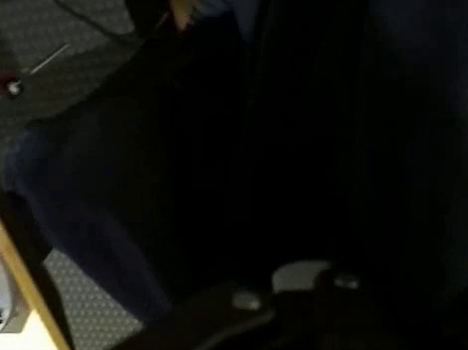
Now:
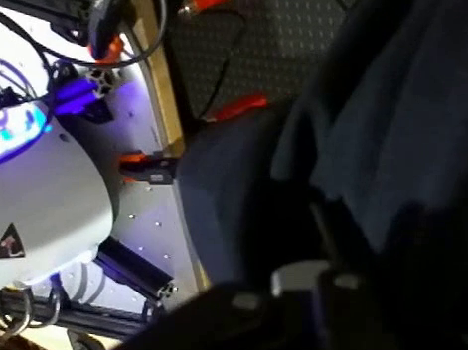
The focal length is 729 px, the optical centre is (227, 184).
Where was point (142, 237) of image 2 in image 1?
out of view
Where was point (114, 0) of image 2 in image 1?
out of view
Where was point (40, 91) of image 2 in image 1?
out of view
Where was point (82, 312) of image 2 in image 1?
out of view
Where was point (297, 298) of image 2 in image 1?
on the gripper
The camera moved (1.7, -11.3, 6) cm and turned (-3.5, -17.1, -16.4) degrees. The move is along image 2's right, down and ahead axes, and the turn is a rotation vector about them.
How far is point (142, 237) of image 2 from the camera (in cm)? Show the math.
Match in image 1: out of view, so can't triangulate
Depth ≈ 76.7 cm
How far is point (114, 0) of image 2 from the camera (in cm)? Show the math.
Match in image 1: out of view, so can't triangulate
Depth ≈ 59.2 cm
